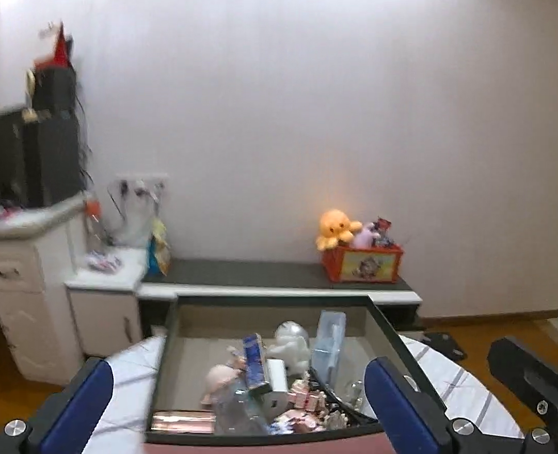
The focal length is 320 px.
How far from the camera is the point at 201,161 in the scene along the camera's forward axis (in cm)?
129.9

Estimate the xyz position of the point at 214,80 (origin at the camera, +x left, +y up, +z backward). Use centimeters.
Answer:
(24.6, 62.2, -121.6)

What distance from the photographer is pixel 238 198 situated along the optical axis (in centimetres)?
136.2

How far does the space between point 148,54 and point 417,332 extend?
5.410 ft

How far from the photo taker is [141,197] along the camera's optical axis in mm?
1289

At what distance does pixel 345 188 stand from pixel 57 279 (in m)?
1.242

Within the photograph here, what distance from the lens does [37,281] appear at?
814 millimetres

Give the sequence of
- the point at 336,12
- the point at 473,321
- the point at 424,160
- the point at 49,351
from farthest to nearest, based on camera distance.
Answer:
the point at 473,321
the point at 424,160
the point at 336,12
the point at 49,351

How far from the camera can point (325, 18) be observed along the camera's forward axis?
1198mm

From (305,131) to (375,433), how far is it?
4.103 feet

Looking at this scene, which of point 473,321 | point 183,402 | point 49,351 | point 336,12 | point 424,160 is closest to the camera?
point 183,402

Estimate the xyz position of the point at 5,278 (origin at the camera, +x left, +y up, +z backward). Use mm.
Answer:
(929, -143, -782)

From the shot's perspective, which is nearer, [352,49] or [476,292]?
[352,49]

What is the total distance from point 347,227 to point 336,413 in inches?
42.68

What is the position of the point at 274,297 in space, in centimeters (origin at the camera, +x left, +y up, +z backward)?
(0.5, -9.3, -41.6)

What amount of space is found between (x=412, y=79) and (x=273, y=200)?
90.6 cm

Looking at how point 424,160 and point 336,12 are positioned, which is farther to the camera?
point 424,160

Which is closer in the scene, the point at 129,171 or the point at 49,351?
the point at 49,351

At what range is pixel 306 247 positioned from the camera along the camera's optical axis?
1467mm

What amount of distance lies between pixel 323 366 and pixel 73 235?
1.145 m

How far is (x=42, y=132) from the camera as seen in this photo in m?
0.877

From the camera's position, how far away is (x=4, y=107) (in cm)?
106.2

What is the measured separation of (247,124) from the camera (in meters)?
1.285
